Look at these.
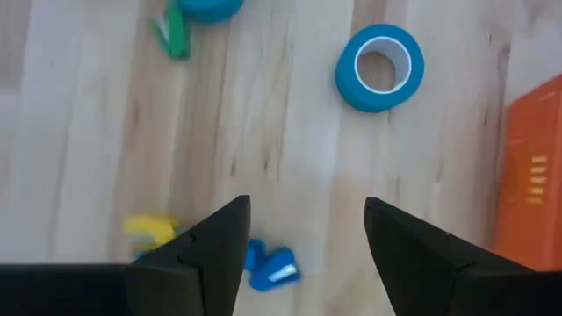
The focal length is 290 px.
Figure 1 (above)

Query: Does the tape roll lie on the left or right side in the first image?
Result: right
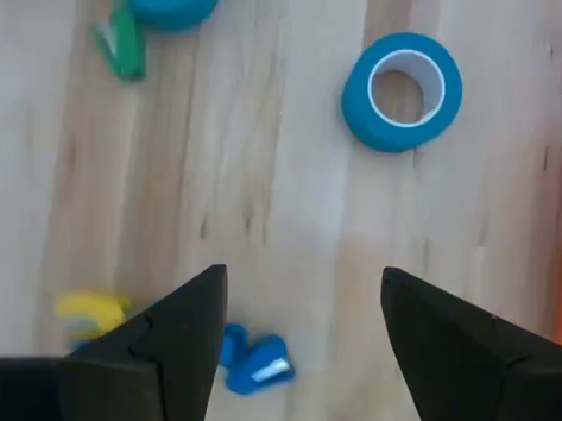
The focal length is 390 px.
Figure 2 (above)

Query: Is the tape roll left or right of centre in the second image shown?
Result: right
